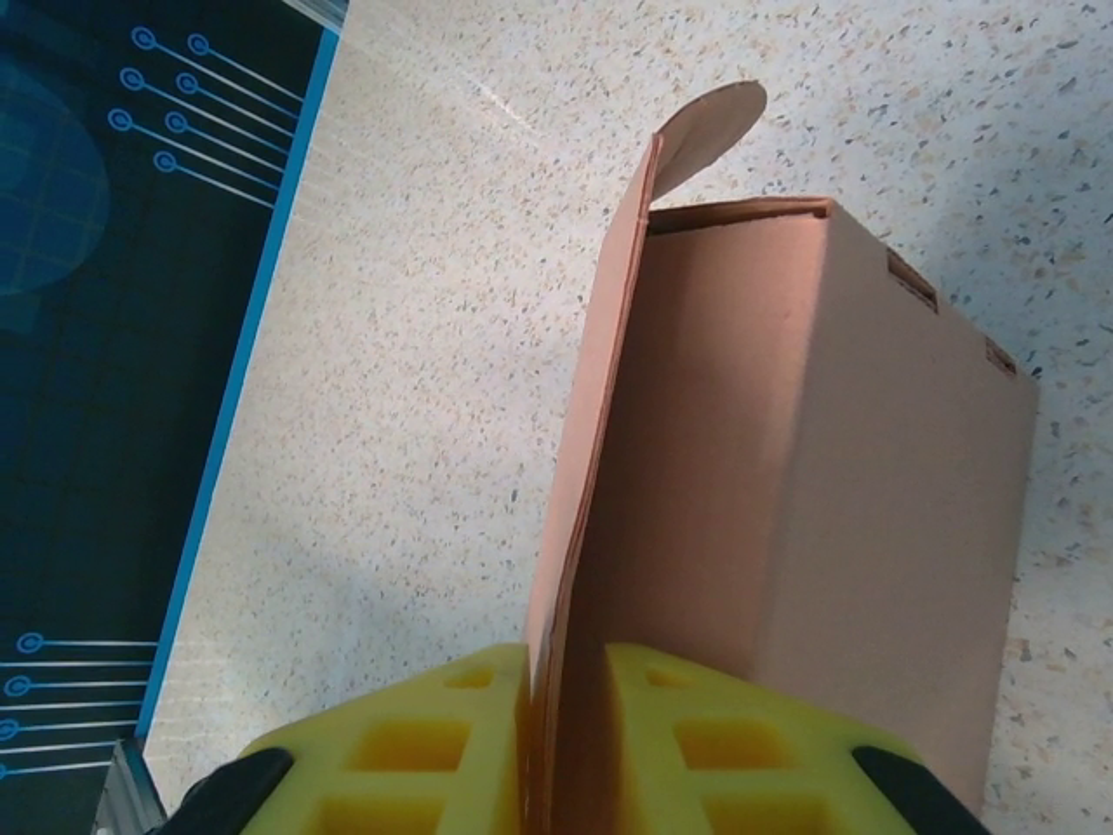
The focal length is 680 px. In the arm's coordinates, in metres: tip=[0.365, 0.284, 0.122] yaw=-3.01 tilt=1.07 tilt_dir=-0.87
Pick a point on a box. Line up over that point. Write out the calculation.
Box: at (786, 503)
Spot straight below the gripper: (569, 677)
Offset right in the image: about 0.031 m
Offset up in the image: about 0.020 m
Image right, in the arm's axes = (cos(yaw), sin(yaw)) = (cos(-3.01), sin(-3.01)) = (-0.991, -0.131)
Image up, in the arm's axes = (-sin(yaw), cos(yaw)) = (0.131, -0.991)
Move = offset right * image right + offset up * image up = 0.031 * (-0.991, -0.131) + 0.020 * (0.131, -0.991) = (-0.028, -0.024) m
New position = tip + move = (0.365, 0.284) + (-0.028, -0.024) = (0.337, 0.260) m
Distance to move = sqrt((-0.028)^2 + (-0.024)^2) = 0.037 m
Already lined up (within 0.02 m)? 0.037 >= 0.02, so no
